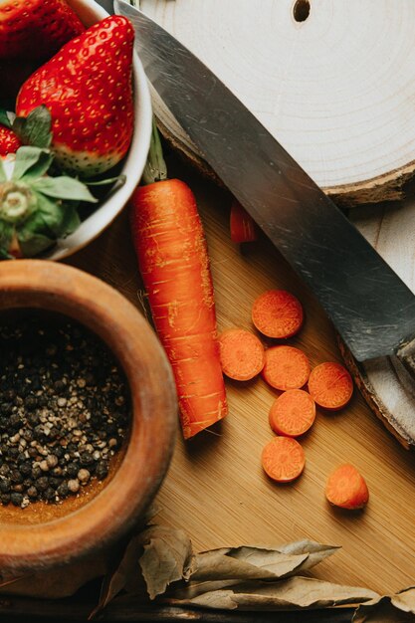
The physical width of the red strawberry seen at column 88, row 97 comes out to four centimetres.
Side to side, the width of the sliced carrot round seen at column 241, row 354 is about two centimetres.
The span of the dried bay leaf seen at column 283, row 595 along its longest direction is eight centimetres.
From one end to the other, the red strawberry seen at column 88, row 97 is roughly six centimetres.
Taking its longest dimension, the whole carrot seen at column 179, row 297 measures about twelve centimetres.
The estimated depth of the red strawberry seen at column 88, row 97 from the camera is forty-seven centimetres.
